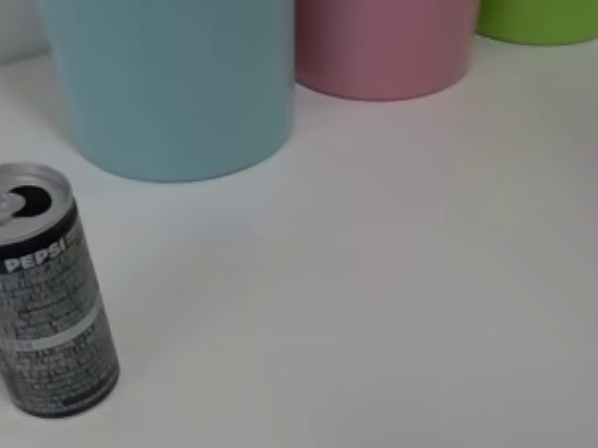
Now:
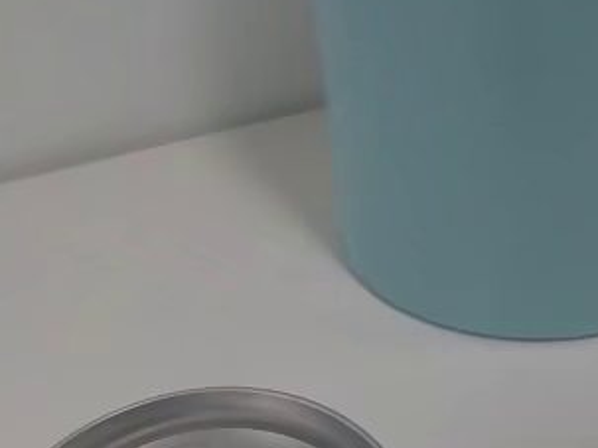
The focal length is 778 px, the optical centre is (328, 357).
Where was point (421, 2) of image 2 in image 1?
[87, 3]
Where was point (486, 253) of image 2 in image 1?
[147, 132]
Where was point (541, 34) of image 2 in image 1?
[147, 19]
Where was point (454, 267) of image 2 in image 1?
[133, 142]
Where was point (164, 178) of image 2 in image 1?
out of view
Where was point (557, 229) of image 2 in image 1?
[180, 117]
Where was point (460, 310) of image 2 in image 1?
[142, 167]
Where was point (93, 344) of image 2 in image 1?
out of view
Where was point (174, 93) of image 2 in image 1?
out of view
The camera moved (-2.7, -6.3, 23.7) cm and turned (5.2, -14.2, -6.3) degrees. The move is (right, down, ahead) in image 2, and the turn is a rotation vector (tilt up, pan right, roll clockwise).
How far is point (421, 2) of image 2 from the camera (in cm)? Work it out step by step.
Same point in image 1: (87, 3)
Lens distortion: small
Without the rotation = (87, 3) rotated by (-5.2, 14.2, 6.3) degrees = (325, 84)
Disparity in x = 325 - 421 = -96 px
Pixels from centre = 325 - 328 = -3 px
Depth = (focal length * move right - pixels from centre * move ahead) / disparity = (778 * (-2.7) - (-3) * 23.7) / (-96) = (-2100.6 - (-71.1)) / (-96) = -2029.5 / (-96) = 21.1 cm
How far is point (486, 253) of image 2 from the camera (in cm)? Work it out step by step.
Same point in image 1: (147, 132)
Lens distortion: small
Without the rotation = (147, 132) rotated by (-5.2, 14.2, 6.3) degrees = (365, 204)
Disparity in x = 365 - 486 = -121 px
Pixels from centre = 365 - 328 = 37 px
Depth = (focal length * move right - pixels from centre * move ahead) / disparity = (778 * (-2.7) - 37 * 23.7) / (-121) = (-2100.6 - 876.9) / (-121) = -2977.5 / (-121) = 24.6 cm
